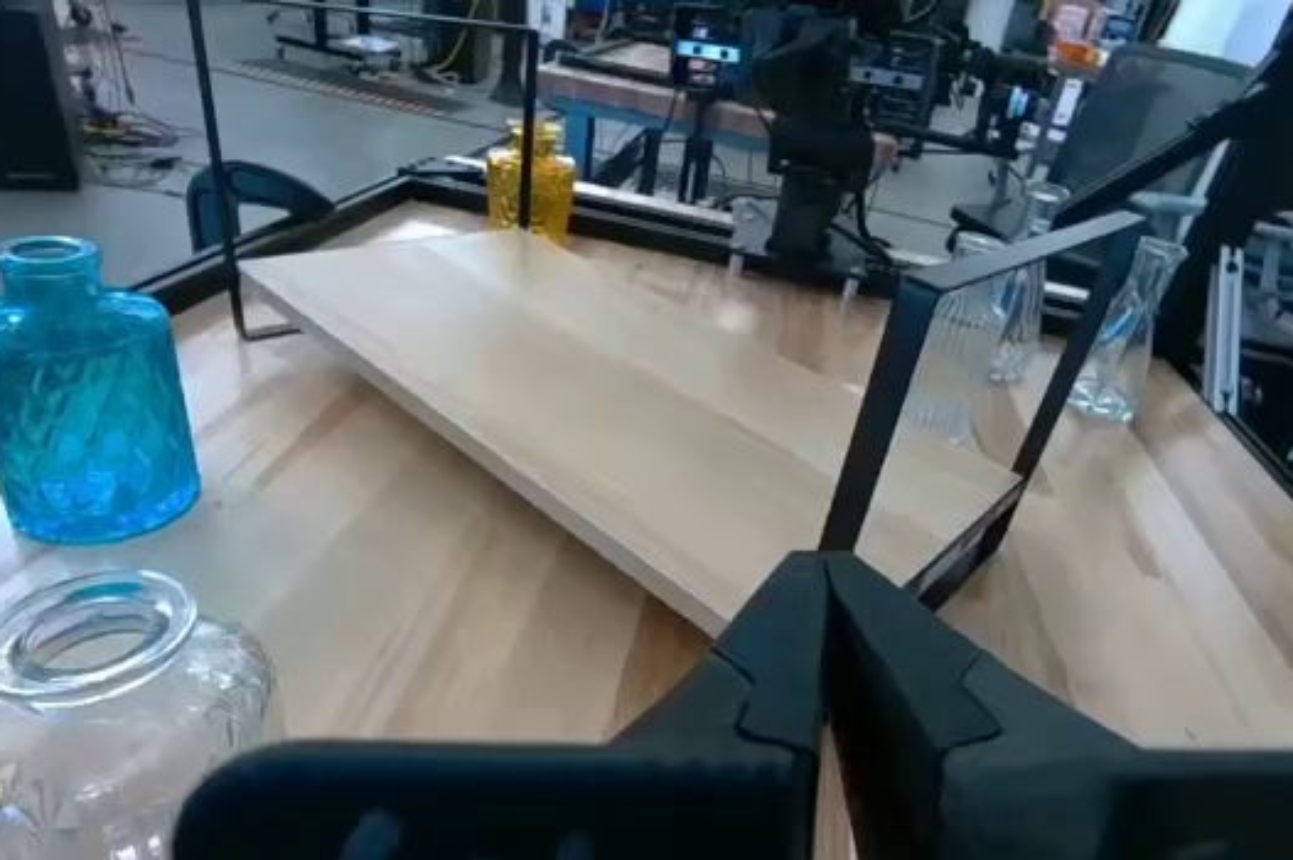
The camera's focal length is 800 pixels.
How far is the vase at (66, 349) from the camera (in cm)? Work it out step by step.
Actual size ≈ 11.4 cm
Edges: (45, 236), (102, 540)
Size in the image = √((102 − 45)² + (540 − 236)²) = 309 px
Distance = focal length × actual size / size in the image = 800 × 11.4 / 309 = 29.5 cm
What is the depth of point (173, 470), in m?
0.323
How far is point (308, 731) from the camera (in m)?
0.259
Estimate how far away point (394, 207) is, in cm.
70.8
